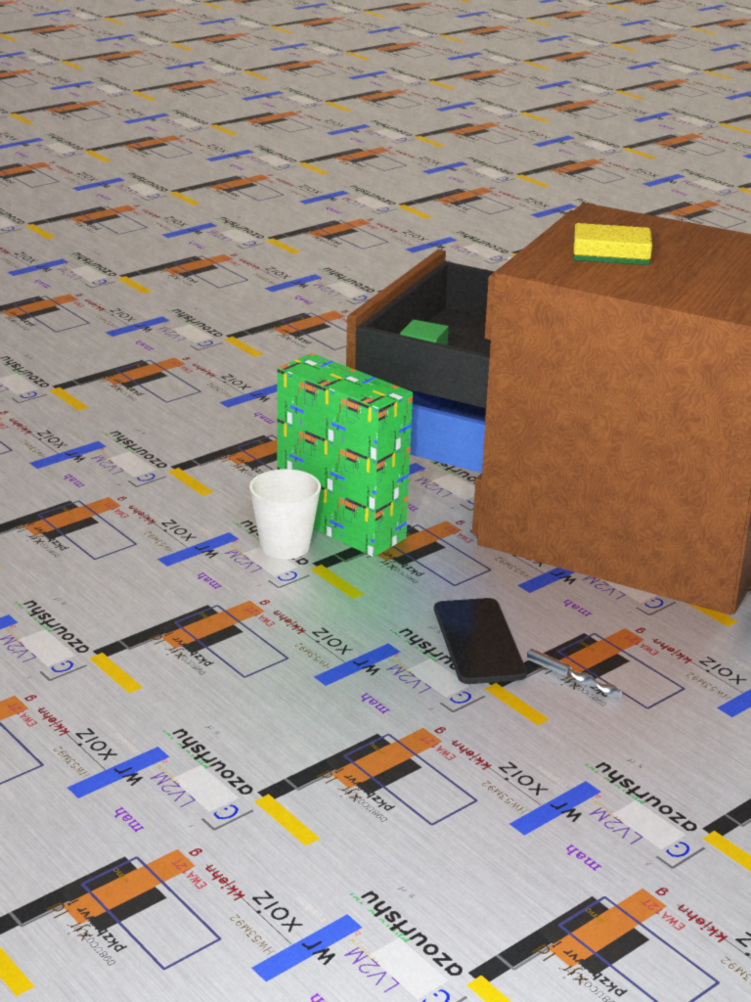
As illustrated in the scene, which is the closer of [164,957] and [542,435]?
[164,957]

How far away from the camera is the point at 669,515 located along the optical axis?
191.6cm

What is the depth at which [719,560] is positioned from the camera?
6.273 ft

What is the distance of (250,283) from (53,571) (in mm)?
926

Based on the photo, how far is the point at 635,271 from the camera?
6.238ft

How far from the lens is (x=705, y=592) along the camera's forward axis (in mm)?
1939

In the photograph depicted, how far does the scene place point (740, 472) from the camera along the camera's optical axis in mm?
1852

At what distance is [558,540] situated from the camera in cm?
200.0

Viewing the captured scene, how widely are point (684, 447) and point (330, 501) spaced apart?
0.44m

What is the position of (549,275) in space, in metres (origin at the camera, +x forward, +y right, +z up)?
(1.884, 0.194, 0.253)

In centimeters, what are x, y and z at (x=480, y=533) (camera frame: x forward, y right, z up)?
(204.8, 12.8, -4.0)

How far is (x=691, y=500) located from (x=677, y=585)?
0.375 ft

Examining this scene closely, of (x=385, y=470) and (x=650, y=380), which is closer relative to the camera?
(x=650, y=380)

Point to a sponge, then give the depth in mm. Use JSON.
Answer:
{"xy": [612, 244], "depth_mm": 1911}

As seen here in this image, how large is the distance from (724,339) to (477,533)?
42.2 centimetres

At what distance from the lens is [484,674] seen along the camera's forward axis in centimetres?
180.5

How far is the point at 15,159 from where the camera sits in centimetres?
328.9

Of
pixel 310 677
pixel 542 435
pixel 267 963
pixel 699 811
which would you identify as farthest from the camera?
pixel 542 435
